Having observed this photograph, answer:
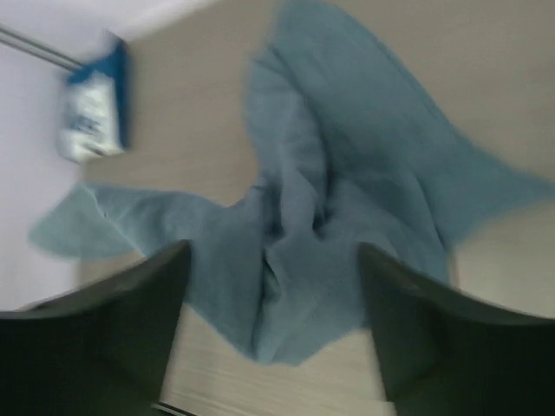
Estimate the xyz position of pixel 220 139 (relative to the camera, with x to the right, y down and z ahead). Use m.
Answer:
(-0.092, -0.108, 0.541)

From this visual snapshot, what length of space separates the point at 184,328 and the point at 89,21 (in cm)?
62.7

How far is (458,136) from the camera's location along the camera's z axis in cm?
36.0

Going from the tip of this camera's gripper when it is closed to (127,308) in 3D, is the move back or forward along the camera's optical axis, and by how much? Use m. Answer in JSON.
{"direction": "back", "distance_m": 0.064}

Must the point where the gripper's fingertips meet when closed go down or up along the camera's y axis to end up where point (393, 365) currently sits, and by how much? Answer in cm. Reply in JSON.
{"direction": "down", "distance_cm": 2.9}

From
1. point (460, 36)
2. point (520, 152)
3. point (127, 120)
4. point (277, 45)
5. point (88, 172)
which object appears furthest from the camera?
point (88, 172)

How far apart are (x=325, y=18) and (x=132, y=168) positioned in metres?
0.441

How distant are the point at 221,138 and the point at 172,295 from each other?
446 mm

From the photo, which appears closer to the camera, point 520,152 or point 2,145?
point 520,152

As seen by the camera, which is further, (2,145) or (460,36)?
(2,145)

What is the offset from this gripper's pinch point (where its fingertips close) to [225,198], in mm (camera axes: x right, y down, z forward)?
(-81, -31, 379)

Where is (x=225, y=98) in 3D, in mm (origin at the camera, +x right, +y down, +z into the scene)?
(-84, -174, 540)

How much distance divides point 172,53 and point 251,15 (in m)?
0.178

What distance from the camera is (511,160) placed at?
336mm

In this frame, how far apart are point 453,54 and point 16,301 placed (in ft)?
2.949

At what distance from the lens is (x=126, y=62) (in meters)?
0.689

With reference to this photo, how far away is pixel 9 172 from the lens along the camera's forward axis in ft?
2.323

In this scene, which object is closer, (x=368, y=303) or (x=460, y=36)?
(x=368, y=303)

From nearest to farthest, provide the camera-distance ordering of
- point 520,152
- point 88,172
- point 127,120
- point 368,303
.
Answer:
point 368,303 < point 520,152 < point 127,120 < point 88,172

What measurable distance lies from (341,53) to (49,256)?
0.749m

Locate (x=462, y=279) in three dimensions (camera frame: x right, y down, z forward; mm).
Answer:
(192, 75, 352)

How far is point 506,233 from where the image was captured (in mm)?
335

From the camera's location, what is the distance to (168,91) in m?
0.616

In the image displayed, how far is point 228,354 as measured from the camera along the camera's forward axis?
506 mm

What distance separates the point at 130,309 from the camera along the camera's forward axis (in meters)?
0.087

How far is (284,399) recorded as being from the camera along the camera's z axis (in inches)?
17.82

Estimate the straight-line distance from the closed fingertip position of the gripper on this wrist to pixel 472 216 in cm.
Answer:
28.6
